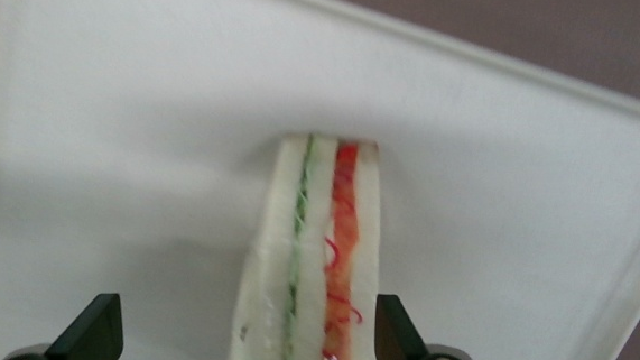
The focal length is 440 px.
the cream tray at (124,89) along-axis distance ahead of gripper:
6 cm
tool-frame move to the sandwich at (309,279):
2 cm to the right, then 0 cm up, then 1 cm forward
the cream tray at (124,89) alignment move from the gripper's centerline:
7 cm to the left, then 8 cm up
